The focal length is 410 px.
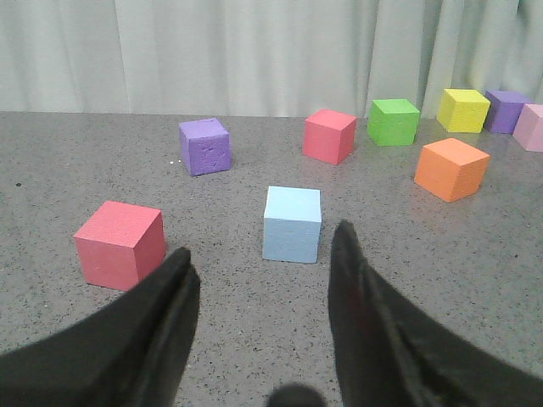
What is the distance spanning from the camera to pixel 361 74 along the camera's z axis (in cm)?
75.5

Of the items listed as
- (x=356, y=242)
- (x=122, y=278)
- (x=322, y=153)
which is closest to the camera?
(x=356, y=242)

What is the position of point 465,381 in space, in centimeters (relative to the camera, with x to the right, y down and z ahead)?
(2.9, 3.0, 6.3)

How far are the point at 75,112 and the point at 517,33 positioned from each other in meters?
0.81

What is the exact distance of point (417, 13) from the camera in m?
0.69

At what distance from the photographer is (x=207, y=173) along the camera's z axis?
606 mm

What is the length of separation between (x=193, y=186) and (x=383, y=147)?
1.060ft

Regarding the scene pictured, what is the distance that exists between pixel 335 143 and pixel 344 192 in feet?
0.28

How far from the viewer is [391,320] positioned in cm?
8.2

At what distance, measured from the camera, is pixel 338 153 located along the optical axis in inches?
24.68

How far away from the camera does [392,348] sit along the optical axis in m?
0.08

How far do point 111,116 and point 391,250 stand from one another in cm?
55.6

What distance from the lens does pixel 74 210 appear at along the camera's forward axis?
0.52m

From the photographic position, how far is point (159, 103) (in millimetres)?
772

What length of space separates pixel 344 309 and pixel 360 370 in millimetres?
17

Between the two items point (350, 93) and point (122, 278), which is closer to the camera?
point (122, 278)

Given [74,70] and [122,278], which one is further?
[74,70]

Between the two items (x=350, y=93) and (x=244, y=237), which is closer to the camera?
(x=244, y=237)

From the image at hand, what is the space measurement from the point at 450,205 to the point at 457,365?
532 millimetres

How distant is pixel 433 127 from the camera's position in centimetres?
76.4

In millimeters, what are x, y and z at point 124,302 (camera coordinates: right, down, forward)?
(-30, 24, 85)

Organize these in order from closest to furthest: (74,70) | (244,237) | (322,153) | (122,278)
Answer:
1. (122,278)
2. (244,237)
3. (322,153)
4. (74,70)

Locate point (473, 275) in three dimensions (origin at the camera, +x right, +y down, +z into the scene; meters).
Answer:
(0.214, 0.097, 0.447)
